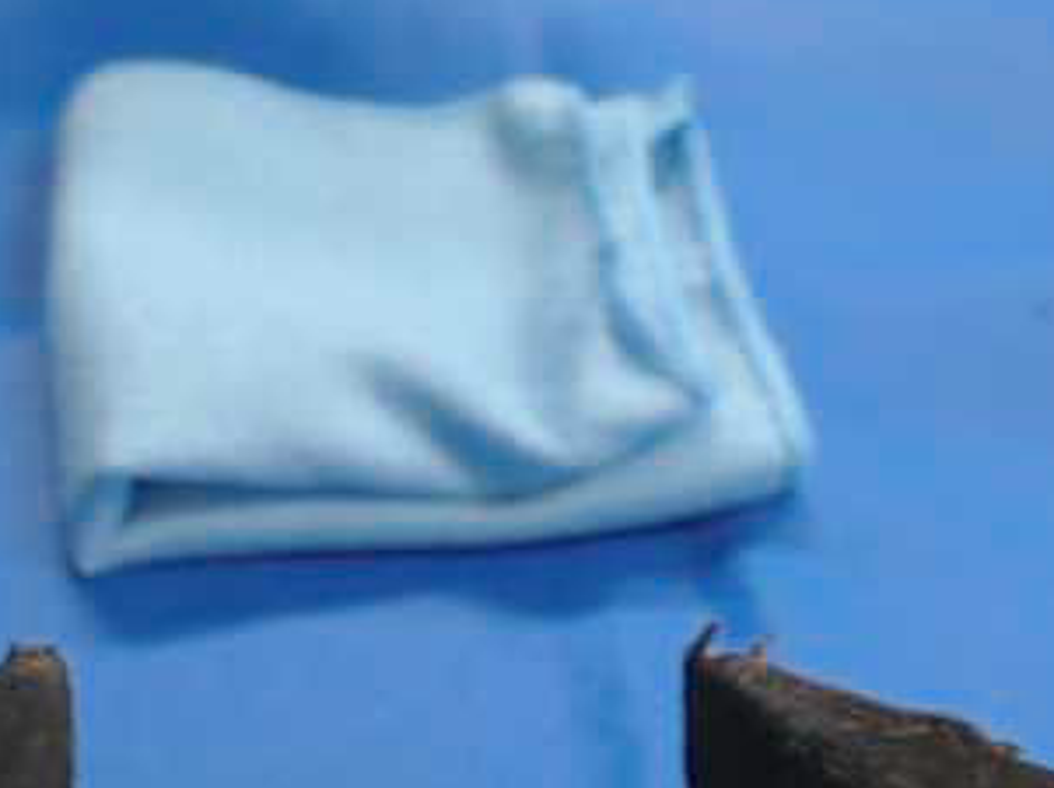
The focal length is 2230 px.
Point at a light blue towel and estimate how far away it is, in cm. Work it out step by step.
Position in the image: (407, 316)
Edges: (47, 323), (745, 271)
Size in pixels = √((745 - 47)² + (323 - 271)²) = 700 px
Physical size ≈ 15.2 cm
Depth = focal length × physical size / size in pixels = 2230 × 15.2 / 700 = 48.4 cm
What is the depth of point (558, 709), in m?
0.409
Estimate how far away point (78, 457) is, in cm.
43.4
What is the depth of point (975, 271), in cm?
50.5
